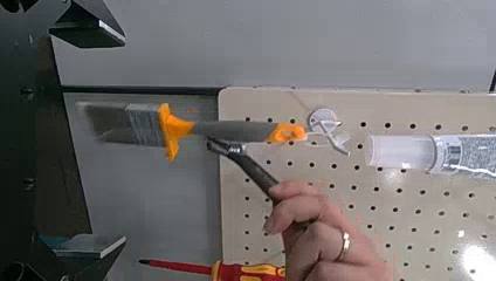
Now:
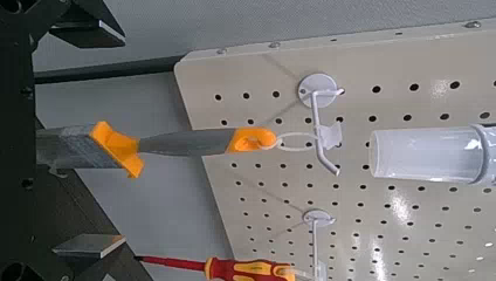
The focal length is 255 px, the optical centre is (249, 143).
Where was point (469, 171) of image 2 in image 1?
[428, 162]
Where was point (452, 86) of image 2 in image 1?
[411, 126]
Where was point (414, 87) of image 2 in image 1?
[388, 125]
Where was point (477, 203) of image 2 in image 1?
[435, 224]
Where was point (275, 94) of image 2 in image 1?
[292, 121]
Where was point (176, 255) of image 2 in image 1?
out of view
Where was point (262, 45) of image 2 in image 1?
[285, 86]
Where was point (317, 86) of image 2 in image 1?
[323, 117]
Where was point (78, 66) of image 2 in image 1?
[131, 84]
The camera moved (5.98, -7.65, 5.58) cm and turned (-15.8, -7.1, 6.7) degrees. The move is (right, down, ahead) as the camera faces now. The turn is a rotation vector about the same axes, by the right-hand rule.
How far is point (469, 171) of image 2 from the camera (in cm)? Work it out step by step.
Match in image 1: (428, 162)
Lens distortion: small
Without the rotation = (428, 162) rotated by (15.8, 7.1, -6.7) degrees = (484, 63)
Disparity in y = 63 - 171 = -108 px
Pixels from centre = 63 - 143 = -80 px
Depth = (focal length * move down - pixels from centre * move ahead) / disparity = (255 * (-7.65) - (-80) * 5.58) / (-108) = (-1950.75 - (-446.4)) / (-108) = -1504.35 / (-108) = 13.9 cm
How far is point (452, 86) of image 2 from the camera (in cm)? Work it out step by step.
Match in image 1: (411, 126)
Lens distortion: small
Without the rotation = (411, 126) rotated by (15.8, 7.1, -6.7) degrees = (466, 22)
Disparity in y = 22 - 86 = -64 px
Pixels from centre = 22 - 143 = -121 px
Depth = (focal length * move down - pixels from centre * move ahead) / disparity = (255 * (-7.65) - (-121) * 5.58) / (-64) = (-1950.75 - (-675.18)) / (-64) = -1275.57 / (-64) = 19.9 cm
